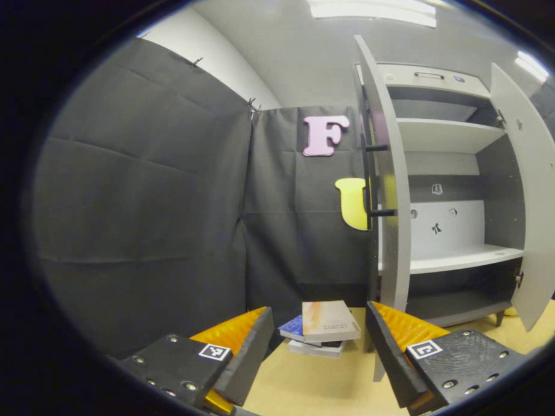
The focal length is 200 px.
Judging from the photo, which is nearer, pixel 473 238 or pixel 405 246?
pixel 405 246

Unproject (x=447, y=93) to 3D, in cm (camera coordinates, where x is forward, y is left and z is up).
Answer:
(34.6, -55.0, 46.8)

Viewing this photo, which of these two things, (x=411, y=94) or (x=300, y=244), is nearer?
(x=411, y=94)

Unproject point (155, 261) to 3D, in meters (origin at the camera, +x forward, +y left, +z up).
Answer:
(0.567, 0.445, -0.209)

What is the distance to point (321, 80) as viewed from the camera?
2.153m

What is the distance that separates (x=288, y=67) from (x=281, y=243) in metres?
2.574

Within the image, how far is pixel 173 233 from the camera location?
660mm

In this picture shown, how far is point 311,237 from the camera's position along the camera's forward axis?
35.05 inches

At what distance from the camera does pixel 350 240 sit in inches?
32.33

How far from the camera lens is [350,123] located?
977mm

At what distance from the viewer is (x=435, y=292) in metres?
0.463

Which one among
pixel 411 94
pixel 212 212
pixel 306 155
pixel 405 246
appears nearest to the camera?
pixel 405 246

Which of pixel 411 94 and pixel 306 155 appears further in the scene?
pixel 306 155

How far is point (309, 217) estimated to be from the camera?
2.987 feet

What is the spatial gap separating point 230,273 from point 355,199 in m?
0.725

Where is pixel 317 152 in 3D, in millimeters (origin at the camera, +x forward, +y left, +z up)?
(991, -206, 342)

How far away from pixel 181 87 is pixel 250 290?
1.218 m

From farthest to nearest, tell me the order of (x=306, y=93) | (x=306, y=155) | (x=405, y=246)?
(x=306, y=93) > (x=306, y=155) > (x=405, y=246)

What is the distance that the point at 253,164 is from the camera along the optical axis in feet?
3.542

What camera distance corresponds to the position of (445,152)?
55.0 cm

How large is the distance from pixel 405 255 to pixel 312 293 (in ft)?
2.616

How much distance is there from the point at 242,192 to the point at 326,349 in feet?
3.064

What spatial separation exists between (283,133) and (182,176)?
67.2 cm
